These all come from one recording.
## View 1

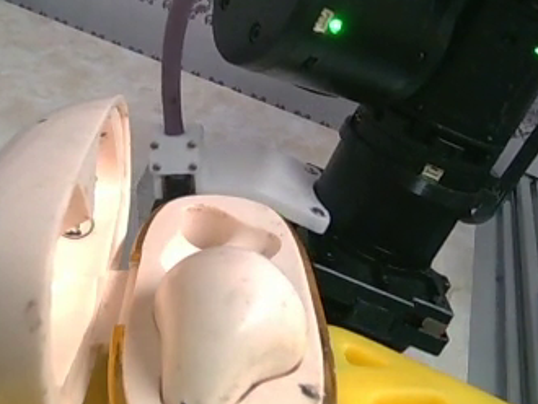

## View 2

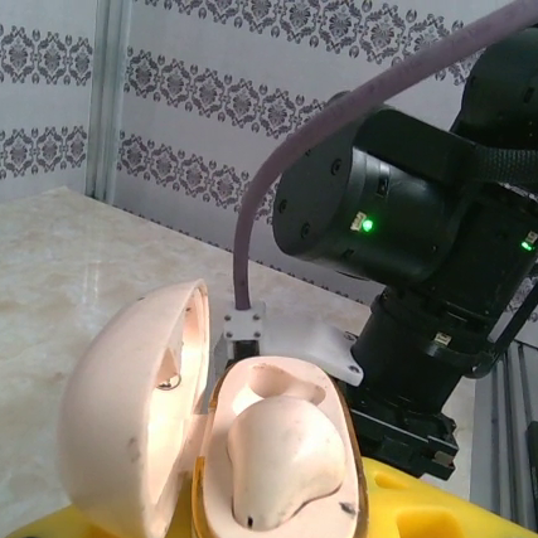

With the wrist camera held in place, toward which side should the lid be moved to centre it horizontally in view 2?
right

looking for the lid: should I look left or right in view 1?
left

